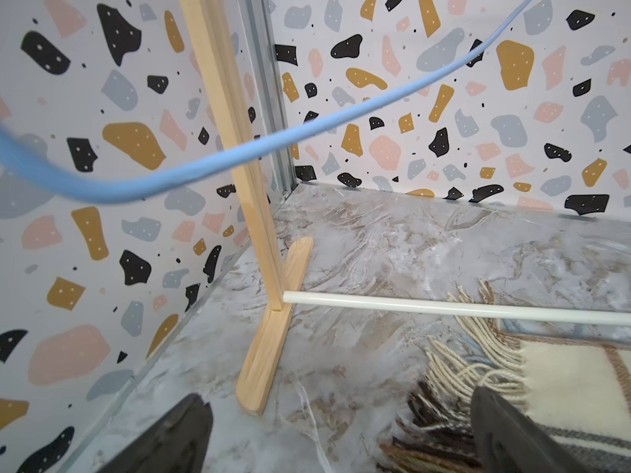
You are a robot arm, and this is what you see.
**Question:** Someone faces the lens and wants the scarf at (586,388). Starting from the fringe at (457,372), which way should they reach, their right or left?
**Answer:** Left.

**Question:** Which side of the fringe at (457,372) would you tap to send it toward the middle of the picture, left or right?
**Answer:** Right.

